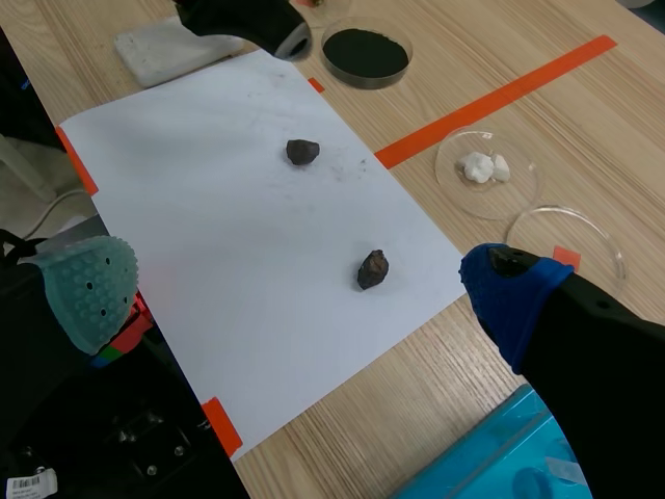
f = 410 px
object width the white paper sheet ... 20.9 cm
direct distance the small dark brown rock @ x=372, y=270–the white paper sheet @ x=253, y=243 ... 9.2 cm
the small dark brown rock @ x=372, y=270_width ... 1.9 cm
